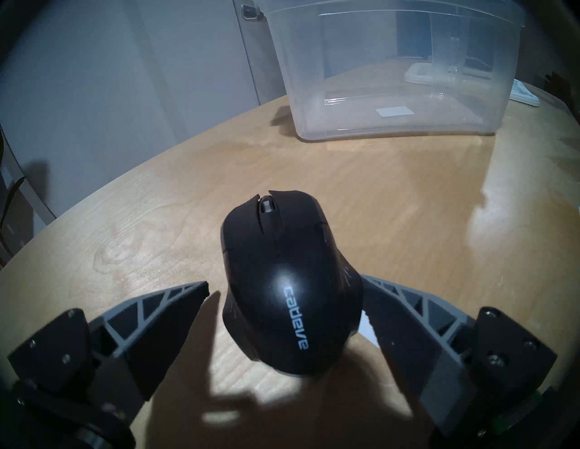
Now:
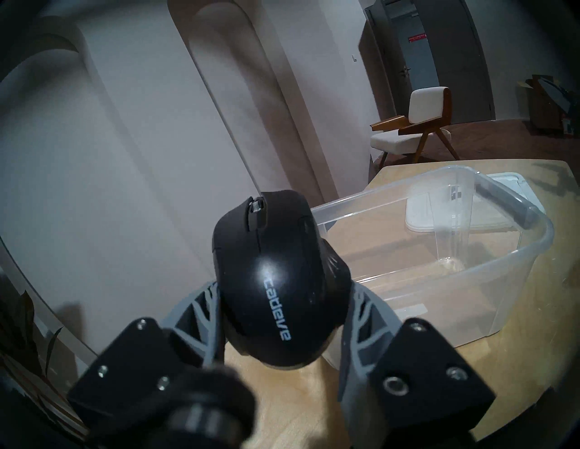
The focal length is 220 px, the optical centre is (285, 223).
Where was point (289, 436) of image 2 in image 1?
[233, 186]
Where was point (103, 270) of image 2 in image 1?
[76, 128]
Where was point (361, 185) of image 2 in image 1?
hidden
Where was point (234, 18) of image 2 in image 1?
out of view
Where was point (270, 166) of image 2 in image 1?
[271, 59]
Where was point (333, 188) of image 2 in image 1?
hidden
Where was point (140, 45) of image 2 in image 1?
out of view
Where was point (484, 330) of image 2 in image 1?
[478, 117]
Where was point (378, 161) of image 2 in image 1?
hidden
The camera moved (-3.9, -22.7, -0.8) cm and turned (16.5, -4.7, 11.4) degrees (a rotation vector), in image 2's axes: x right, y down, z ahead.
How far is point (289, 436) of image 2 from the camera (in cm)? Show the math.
In image 1: (233, 186)
Lens distortion: too large to triangulate
Estimated depth ≈ 22.9 cm
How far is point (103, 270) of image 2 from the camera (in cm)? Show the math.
In image 1: (76, 128)
Lens distortion: too large to triangulate
Estimated depth ≈ 99.9 cm
